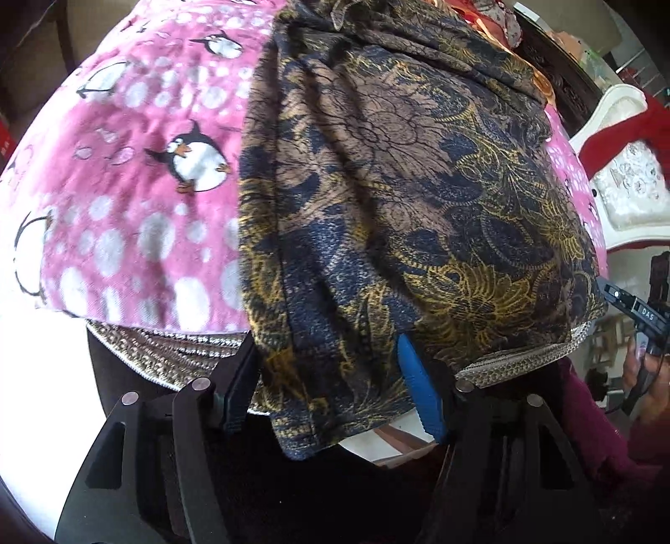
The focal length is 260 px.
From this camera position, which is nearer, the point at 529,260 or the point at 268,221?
the point at 268,221

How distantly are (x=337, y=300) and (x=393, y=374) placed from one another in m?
0.047

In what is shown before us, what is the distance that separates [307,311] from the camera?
0.367 ft

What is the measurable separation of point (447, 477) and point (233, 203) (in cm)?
13.6

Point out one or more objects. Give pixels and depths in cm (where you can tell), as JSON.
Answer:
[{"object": "pink penguin blanket", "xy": [138, 200], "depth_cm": 9.7}, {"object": "red cloth", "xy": [618, 143]}, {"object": "dark floral garment", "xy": [398, 187], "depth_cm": 14.8}]

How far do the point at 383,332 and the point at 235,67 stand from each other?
0.216 m

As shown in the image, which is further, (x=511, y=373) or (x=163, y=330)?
(x=511, y=373)

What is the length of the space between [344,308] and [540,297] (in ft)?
0.502

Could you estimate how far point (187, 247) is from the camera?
4.08 inches

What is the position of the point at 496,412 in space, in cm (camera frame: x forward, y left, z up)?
(6.3, -5.4, -4.5)

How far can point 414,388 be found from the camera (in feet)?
0.293

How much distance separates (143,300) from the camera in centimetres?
8.9

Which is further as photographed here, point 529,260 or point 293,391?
point 529,260

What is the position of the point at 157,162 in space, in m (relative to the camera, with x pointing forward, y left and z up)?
(0.107, 0.095, 0.061)

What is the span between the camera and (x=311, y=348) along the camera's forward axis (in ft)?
0.358

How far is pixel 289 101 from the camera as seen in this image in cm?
13.3

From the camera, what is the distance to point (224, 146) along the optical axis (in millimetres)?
126

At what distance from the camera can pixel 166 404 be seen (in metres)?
0.067
